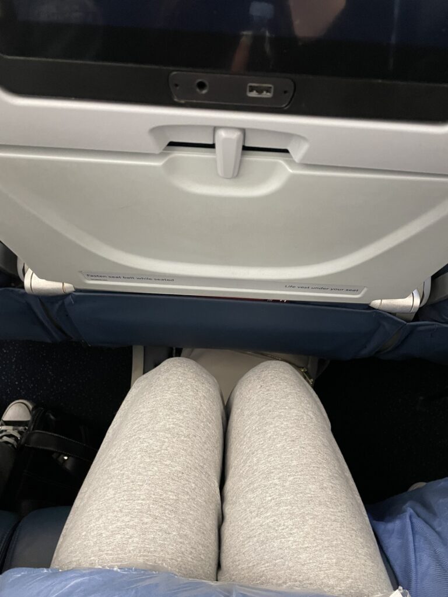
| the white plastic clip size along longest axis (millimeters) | 58 |
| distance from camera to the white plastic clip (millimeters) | 707 |
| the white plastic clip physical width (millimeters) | 29 |
